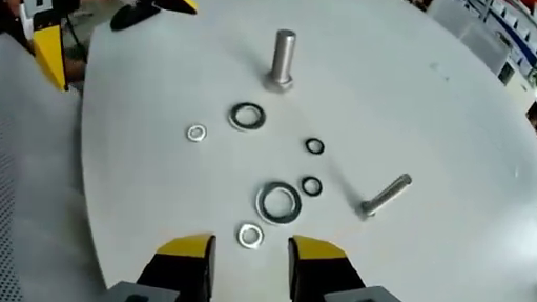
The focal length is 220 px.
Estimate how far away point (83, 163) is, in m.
0.177
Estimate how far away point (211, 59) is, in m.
0.268
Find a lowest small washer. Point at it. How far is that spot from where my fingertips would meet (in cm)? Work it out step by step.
Where the fingertips would meet: at (248, 242), depth ≈ 12.5 cm
Lowest small washer: at (249, 235), depth ≈ 14.7 cm
Forward = object depth − fingertip depth = 14.7 − 12.5 = 2.2 cm
Right of the fingertips ≈ 0.1 cm
Down from the fingertips ≈ 0.5 cm
Distance = √(forward² + right² + down²) = √(2.2² + 0.1² + 0.5²) = 2.3 cm
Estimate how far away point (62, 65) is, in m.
0.107
